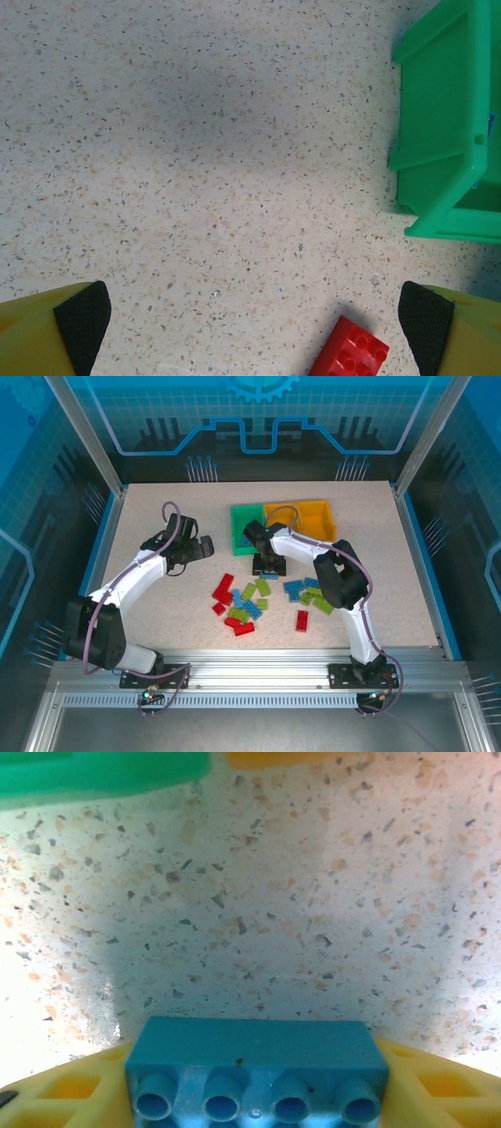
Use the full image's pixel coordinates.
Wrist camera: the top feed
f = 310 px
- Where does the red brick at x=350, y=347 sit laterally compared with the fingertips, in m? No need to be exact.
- 0.06 meters to the right
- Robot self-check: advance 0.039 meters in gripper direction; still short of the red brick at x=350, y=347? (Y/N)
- Y
